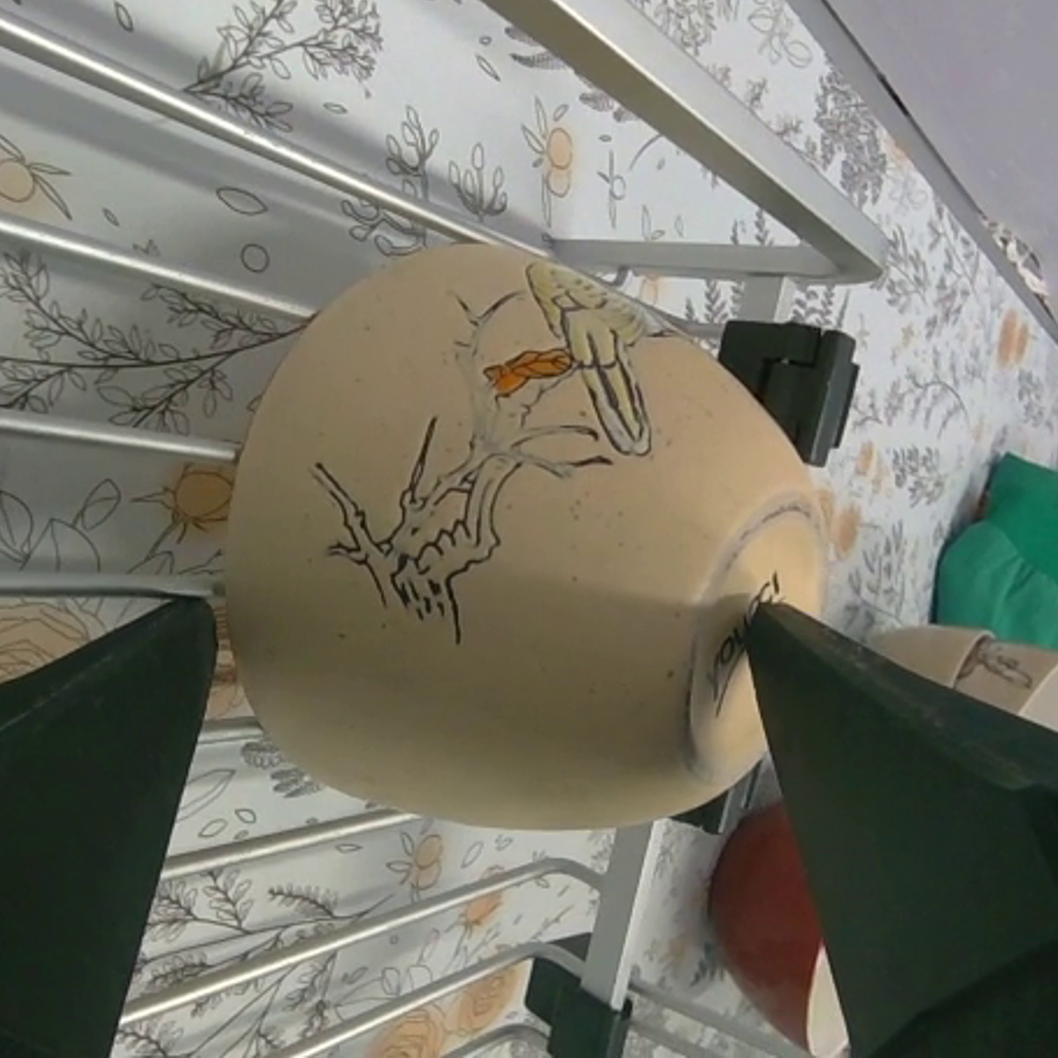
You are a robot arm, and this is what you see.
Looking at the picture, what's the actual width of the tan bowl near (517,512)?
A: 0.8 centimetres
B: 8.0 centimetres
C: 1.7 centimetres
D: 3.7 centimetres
B
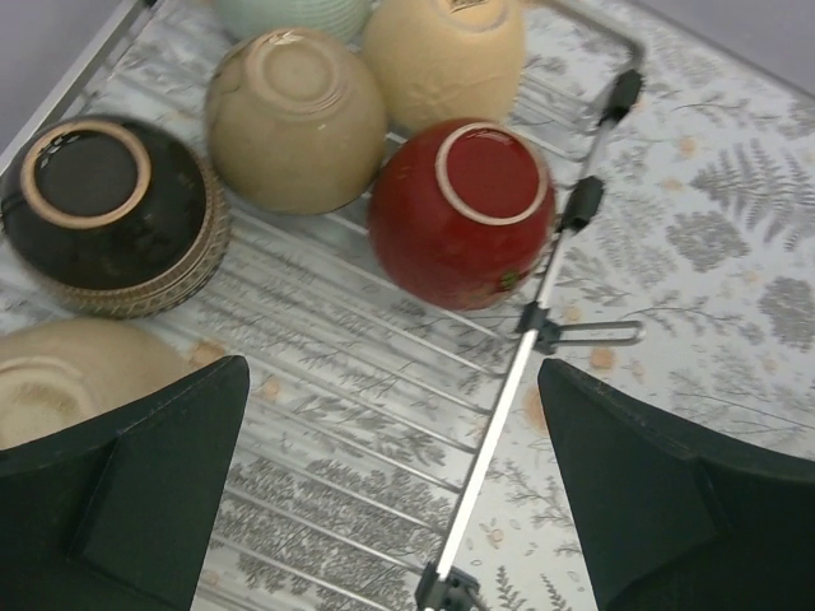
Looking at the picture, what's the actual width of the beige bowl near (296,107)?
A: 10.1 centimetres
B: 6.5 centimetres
A
